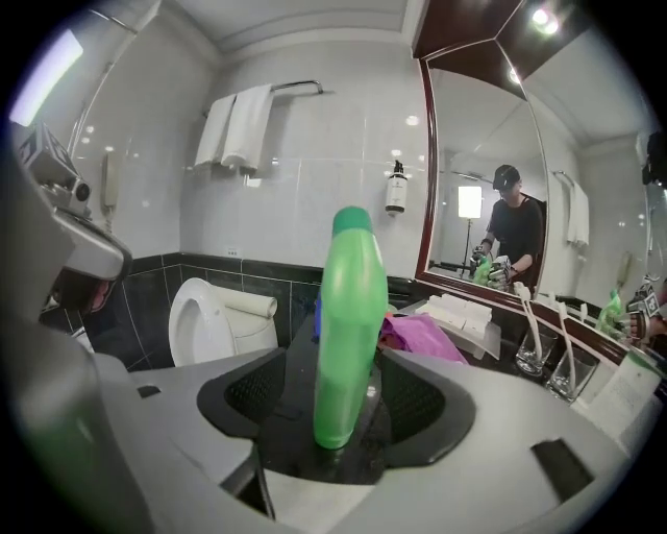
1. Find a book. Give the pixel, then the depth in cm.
This photo doesn't show any book.
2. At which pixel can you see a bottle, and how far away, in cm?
x=349, y=334, 7.5 centimeters
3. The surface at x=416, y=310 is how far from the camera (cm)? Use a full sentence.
From the lens, the surface at x=416, y=310 is about 38.8 centimeters away.
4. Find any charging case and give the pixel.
I can't spot any charging case.
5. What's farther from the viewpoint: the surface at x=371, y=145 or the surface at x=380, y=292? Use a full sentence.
Depth comparison of the surface at x=371, y=145 and the surface at x=380, y=292: the farther is the surface at x=371, y=145.
